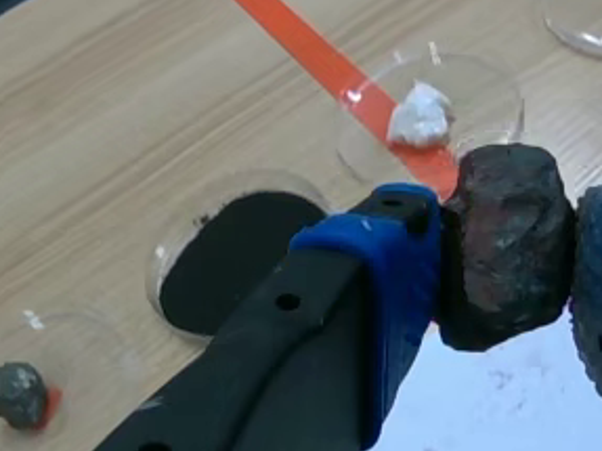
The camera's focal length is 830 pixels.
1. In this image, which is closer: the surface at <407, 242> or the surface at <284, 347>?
The surface at <284, 347>
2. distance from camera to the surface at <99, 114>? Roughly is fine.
Approx. 477 millimeters
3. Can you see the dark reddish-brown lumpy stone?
Yes
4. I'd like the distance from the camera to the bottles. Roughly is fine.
I can't tell, because I don't see any bottles.
